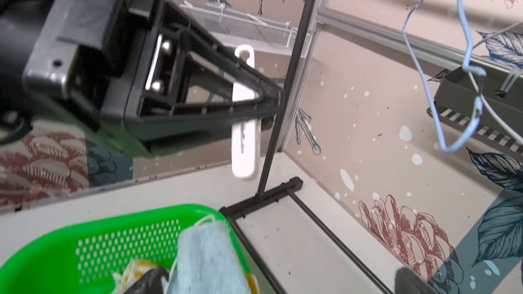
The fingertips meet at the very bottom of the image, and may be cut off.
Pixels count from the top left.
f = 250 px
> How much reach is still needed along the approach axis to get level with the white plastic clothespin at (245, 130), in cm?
6.6 cm.
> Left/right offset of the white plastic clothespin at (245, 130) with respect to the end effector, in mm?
20 mm to the left, roughly.
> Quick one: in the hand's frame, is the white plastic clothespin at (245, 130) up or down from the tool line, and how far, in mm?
You'd move 29 mm up.
